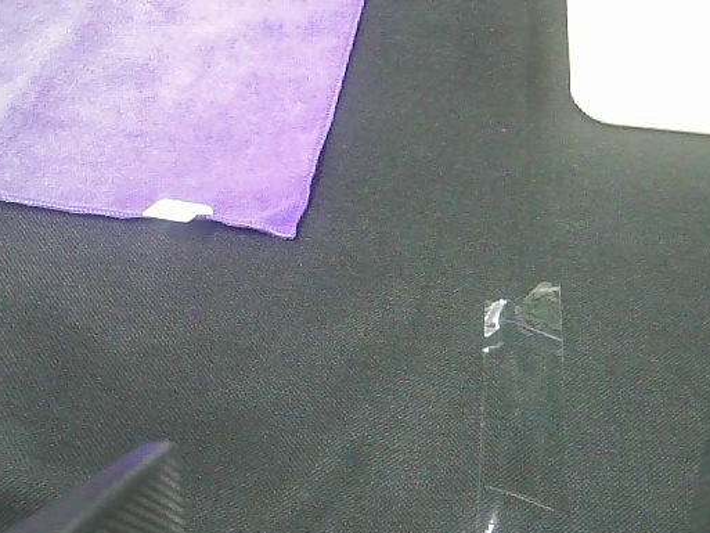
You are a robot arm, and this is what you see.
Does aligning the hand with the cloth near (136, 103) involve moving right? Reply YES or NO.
NO

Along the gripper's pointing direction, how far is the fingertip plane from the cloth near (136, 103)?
39.0 centimeters

